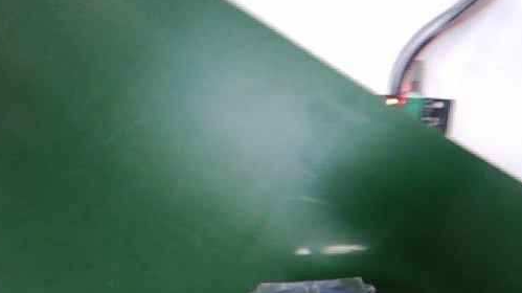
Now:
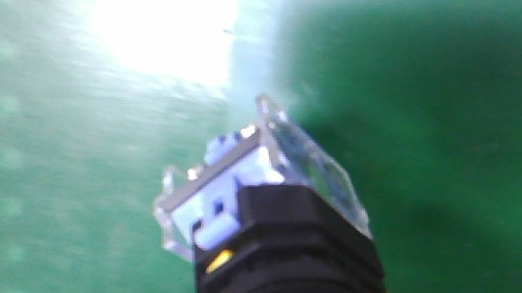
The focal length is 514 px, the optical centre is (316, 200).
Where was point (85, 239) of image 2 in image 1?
out of view
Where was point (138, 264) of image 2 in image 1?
out of view
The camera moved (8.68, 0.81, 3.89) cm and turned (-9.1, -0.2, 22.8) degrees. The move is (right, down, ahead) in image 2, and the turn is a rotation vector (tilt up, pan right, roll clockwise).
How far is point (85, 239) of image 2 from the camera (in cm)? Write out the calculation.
Match in image 1: out of view, so can't triangulate
Depth ≈ 15.7 cm
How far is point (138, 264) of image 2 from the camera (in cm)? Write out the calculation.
Match in image 1: out of view, so can't triangulate
Depth ≈ 15.7 cm
